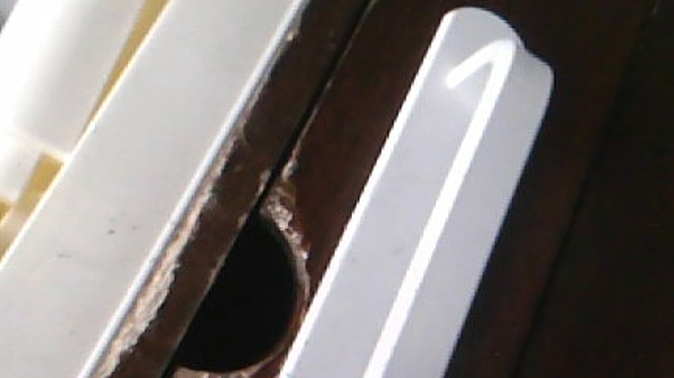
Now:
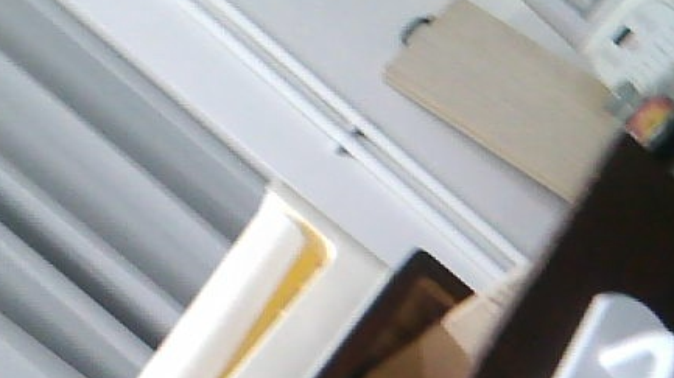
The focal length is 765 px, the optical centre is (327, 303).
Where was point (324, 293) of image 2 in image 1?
out of view
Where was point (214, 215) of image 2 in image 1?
out of view
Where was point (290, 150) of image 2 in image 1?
out of view
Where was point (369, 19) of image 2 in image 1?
out of view
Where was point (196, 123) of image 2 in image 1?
out of view
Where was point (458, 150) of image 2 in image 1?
out of view
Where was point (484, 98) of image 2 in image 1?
out of view
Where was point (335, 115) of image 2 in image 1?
out of view
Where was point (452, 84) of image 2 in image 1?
out of view
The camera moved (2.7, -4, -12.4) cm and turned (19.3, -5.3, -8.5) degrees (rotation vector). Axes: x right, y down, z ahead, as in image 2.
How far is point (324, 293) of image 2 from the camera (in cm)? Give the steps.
Same point in image 1: out of view, so can't triangulate
Estimated depth ~ 35.2 cm
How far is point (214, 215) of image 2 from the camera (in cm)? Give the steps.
Same point in image 1: out of view, so can't triangulate
Estimated depth ~ 100.7 cm
